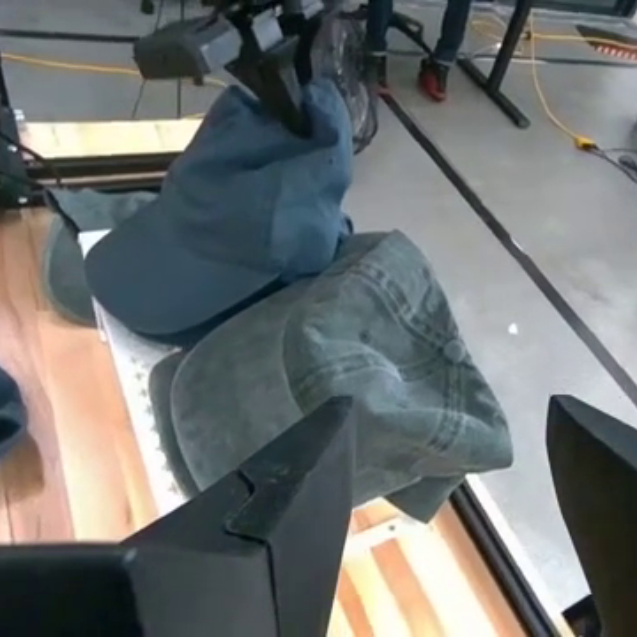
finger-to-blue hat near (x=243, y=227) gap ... 332 mm
